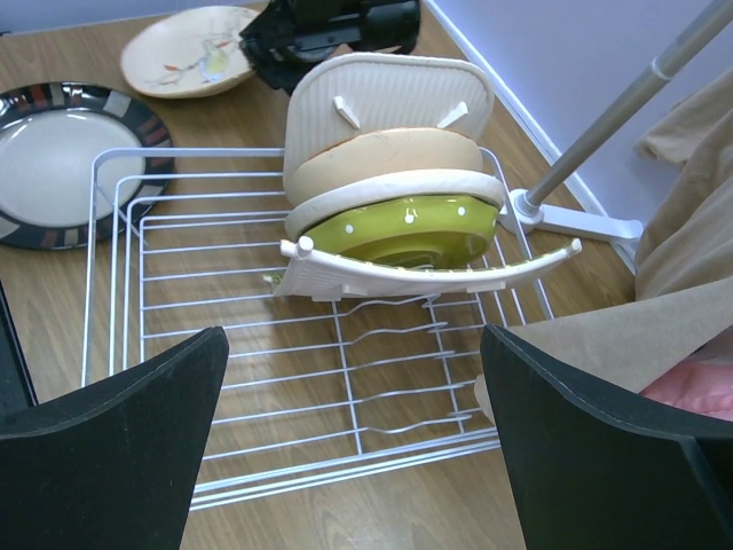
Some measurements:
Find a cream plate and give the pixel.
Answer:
(389, 151)
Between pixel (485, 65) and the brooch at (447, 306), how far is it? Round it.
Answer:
can't see any brooch
